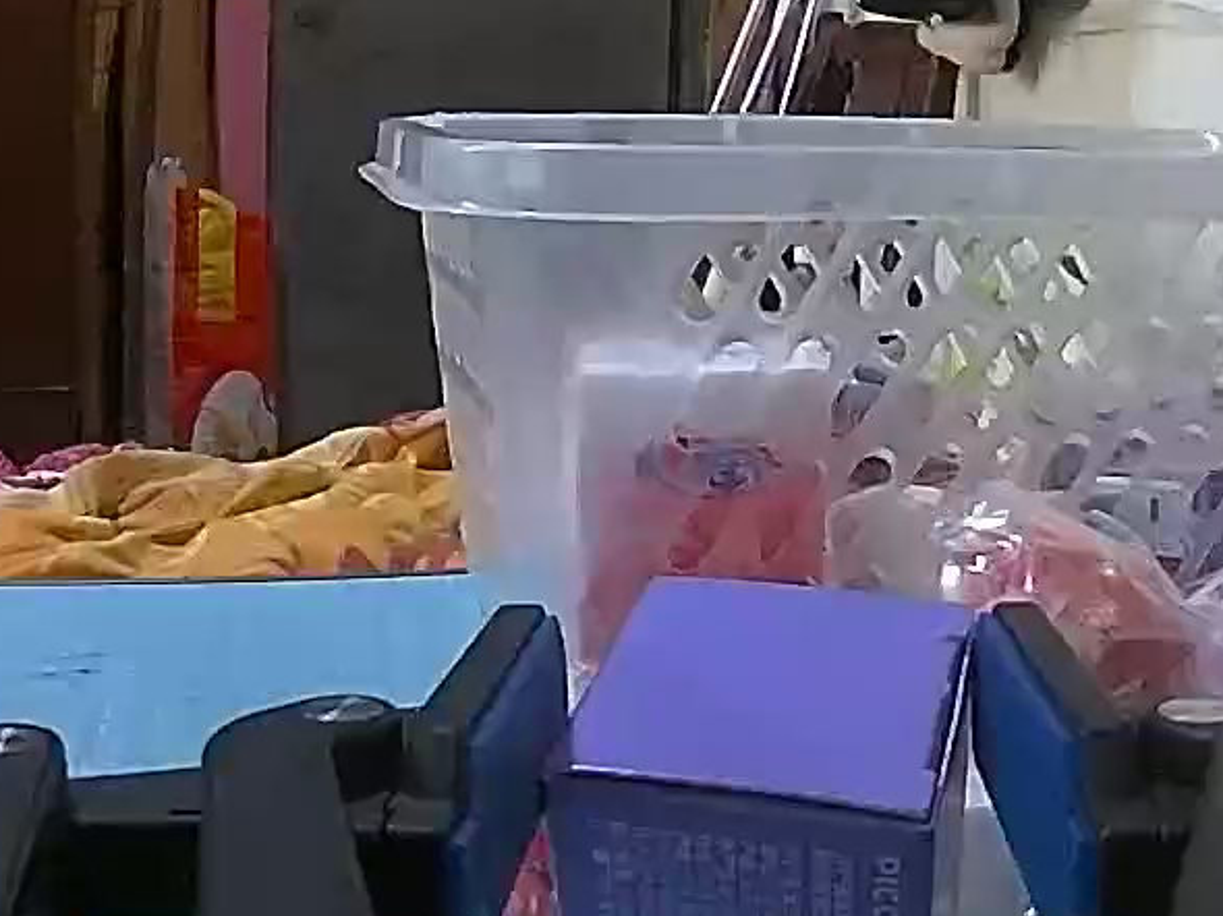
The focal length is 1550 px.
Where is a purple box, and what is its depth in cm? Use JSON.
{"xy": [759, 778], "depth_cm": 12.4}
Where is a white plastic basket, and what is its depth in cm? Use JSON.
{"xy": [1197, 338], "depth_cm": 34.9}
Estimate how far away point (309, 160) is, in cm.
267.6
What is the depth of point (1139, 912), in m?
0.10
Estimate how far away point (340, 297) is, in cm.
271.8
